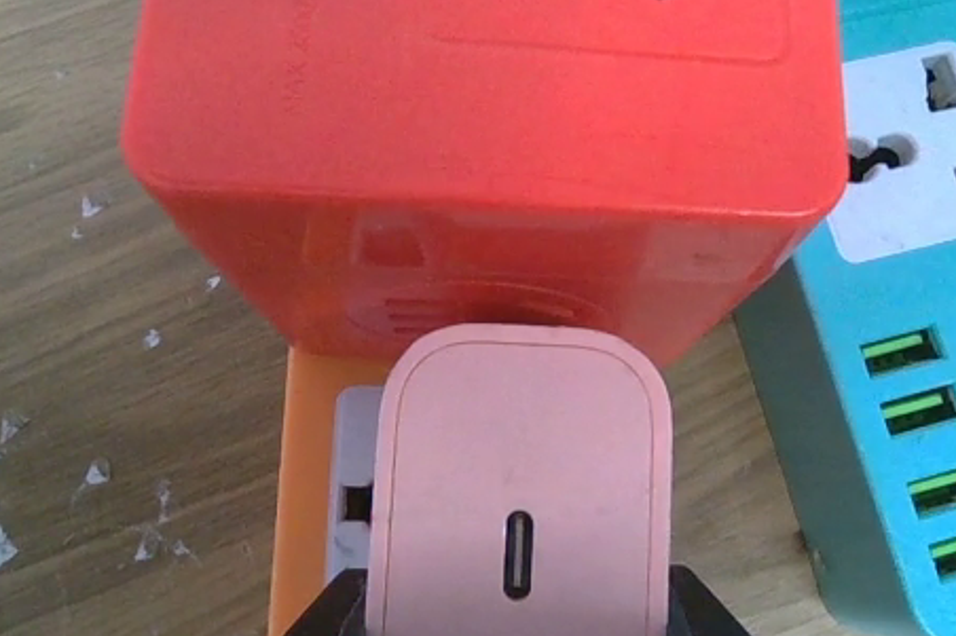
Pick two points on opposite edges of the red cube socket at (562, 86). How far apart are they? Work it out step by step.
True size ~ 5.7 cm
Endpoints: (132, 86), (838, 86)
Size in pixels = 838 - 132 = 706 px
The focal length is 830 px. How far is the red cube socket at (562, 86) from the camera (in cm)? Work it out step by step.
Distance from the camera = focal length * true size / size in pixels = 830 * 5.7 / 706 = 6.7 cm
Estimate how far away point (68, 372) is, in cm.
14.9
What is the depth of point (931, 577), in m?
0.121
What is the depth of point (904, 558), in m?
0.121
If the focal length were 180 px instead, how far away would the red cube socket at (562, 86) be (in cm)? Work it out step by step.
Distance from the camera = focal length * true size / size in pixels = 180 * 5.7 / 706 = 1.5 cm
